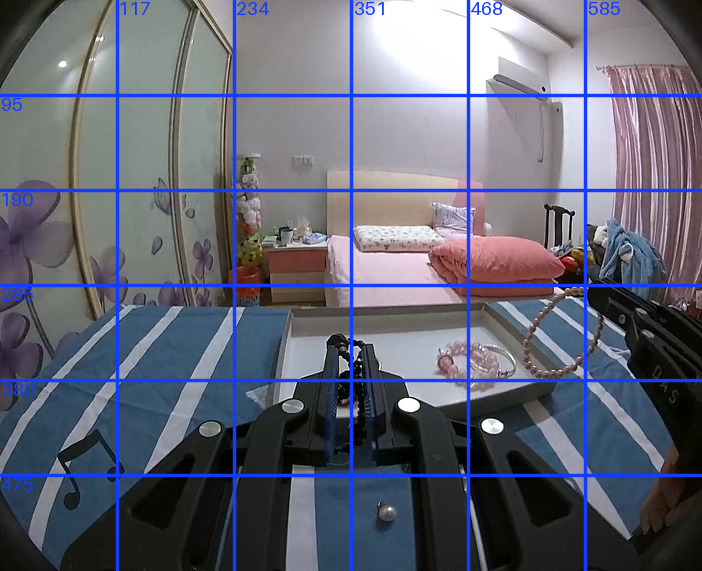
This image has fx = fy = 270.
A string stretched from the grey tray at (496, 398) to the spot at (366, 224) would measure 7 feet.
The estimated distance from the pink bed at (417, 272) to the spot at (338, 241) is 3 feet.
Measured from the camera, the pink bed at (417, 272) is 5 feet away.
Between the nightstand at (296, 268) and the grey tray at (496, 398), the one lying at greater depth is the nightstand.
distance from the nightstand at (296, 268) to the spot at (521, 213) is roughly 8 feet
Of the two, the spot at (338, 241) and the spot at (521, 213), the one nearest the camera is the spot at (338, 241).
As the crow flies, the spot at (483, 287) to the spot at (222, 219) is 7 feet.
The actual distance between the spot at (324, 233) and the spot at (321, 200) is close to 1 foot.
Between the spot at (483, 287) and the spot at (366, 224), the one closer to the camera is the spot at (483, 287).
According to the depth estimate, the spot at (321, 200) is 7 feet from the camera.
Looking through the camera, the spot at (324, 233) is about 8 feet away.
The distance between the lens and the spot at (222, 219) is 7 feet.
